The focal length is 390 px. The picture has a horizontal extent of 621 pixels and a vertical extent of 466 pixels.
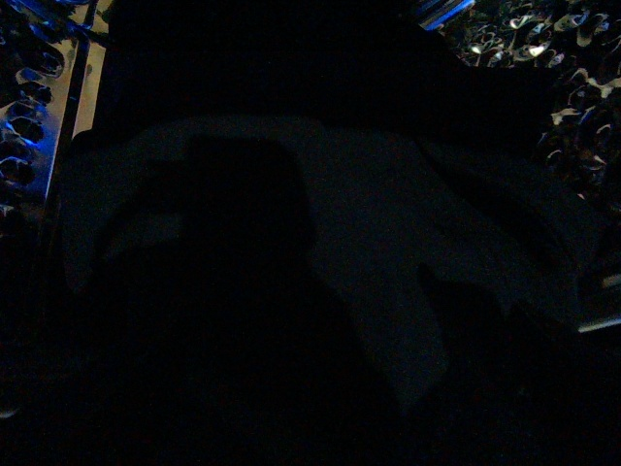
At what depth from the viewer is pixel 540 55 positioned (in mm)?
316

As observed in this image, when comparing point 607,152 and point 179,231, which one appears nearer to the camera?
point 179,231

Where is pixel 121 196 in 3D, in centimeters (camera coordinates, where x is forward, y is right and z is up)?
(16.3, -8.0, 1.8)

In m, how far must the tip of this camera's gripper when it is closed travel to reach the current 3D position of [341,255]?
0.047

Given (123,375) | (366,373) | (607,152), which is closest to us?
(123,375)

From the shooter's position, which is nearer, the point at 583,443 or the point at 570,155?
the point at 583,443

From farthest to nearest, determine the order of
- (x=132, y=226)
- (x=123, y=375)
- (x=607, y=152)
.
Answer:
1. (x=607, y=152)
2. (x=132, y=226)
3. (x=123, y=375)

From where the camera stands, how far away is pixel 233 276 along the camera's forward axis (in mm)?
143

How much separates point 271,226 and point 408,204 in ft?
0.200

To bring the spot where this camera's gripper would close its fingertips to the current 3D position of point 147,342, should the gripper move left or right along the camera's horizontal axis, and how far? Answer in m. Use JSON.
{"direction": "left", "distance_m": 0.044}

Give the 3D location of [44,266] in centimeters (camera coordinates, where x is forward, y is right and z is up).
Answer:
(21.9, -15.2, -1.6)

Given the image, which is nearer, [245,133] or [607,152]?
[245,133]

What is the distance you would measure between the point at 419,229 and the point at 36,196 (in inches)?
8.66

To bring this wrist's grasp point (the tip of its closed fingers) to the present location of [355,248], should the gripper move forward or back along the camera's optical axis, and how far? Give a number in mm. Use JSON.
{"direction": "forward", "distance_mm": 48}

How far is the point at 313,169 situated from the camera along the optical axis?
0.171 metres

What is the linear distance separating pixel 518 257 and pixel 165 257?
0.141 metres

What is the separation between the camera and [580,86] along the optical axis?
0.274 metres

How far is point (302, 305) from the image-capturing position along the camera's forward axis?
13.7 centimetres

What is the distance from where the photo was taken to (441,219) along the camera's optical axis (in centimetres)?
16.6

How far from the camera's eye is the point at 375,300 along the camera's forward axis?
13.7cm

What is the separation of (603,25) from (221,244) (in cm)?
32.0

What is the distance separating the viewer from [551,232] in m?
0.163

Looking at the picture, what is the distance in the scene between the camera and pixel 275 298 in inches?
5.44

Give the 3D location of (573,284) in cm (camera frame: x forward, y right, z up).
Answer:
(15.3, 10.5, -1.9)

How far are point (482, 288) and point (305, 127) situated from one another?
10.7cm

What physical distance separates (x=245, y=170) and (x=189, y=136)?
33 mm

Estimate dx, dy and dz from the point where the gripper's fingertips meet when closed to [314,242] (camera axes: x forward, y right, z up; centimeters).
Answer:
(4.9, -0.8, 1.7)
